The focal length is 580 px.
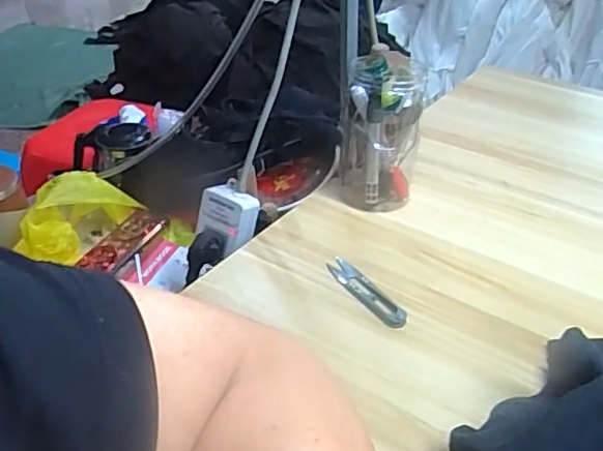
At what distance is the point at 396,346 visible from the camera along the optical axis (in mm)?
495

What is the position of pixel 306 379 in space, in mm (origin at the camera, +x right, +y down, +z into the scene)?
(2, 57, 215)

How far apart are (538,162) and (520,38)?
1.55 metres

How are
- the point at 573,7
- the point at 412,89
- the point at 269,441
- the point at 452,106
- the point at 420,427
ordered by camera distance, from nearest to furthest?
1. the point at 269,441
2. the point at 420,427
3. the point at 412,89
4. the point at 452,106
5. the point at 573,7

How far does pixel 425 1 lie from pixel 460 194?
75.28 inches

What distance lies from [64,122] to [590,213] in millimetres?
1117

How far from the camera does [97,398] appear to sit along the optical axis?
0.17 meters

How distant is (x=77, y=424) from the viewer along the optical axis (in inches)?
6.48

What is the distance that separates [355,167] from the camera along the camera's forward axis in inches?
26.97

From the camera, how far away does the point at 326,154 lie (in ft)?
2.43

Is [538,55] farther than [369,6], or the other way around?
[538,55]

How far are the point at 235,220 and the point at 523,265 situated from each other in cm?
30.5

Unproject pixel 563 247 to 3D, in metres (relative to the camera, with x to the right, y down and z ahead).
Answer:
(0.278, 0.024, 0.619)

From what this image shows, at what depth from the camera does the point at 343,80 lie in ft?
2.06

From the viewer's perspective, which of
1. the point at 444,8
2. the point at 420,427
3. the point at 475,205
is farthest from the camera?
the point at 444,8

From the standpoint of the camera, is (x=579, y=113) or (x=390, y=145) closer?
(x=390, y=145)

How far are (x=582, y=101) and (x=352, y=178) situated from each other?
0.48 m

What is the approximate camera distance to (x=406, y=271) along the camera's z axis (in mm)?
568

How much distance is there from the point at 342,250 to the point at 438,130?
314 millimetres

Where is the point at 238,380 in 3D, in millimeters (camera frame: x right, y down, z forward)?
(-22, 55, 206)

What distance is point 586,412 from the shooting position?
33.6 cm

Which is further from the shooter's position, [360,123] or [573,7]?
[573,7]

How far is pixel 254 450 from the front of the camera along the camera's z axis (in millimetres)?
186
